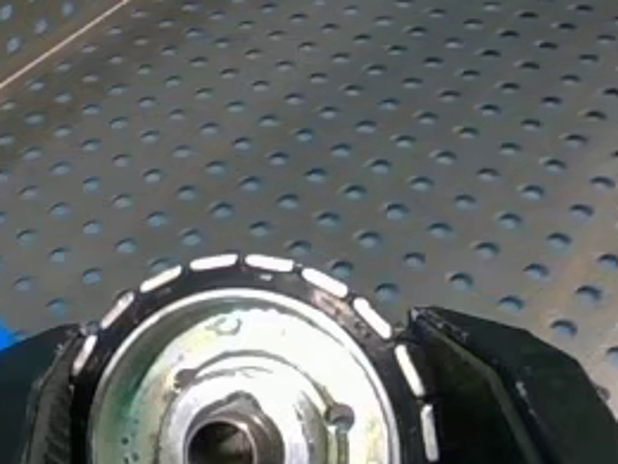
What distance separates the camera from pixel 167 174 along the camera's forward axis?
1.005 feet

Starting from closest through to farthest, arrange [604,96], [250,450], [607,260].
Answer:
[250,450] < [607,260] < [604,96]

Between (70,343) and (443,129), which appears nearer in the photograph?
(70,343)

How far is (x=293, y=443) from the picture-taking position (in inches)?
3.65

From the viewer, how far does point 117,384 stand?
0.095m

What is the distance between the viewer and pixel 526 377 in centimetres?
8.8

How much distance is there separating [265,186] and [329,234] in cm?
3.0

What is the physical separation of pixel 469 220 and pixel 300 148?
6.1cm

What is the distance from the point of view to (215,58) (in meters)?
0.353

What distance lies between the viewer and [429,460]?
9.4 cm

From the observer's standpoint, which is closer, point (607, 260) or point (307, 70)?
point (607, 260)

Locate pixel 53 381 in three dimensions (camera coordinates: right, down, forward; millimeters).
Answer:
(-25, 15, 89)

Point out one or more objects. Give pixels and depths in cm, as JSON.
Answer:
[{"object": "metal rollers", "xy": [241, 453], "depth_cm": 9.3}]

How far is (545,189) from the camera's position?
29.9 centimetres

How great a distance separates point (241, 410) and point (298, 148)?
0.741ft

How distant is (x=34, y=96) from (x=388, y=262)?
151mm

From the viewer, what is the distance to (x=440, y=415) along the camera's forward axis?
0.100 m

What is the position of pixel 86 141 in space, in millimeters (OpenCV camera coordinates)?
(-78, -31, 320)
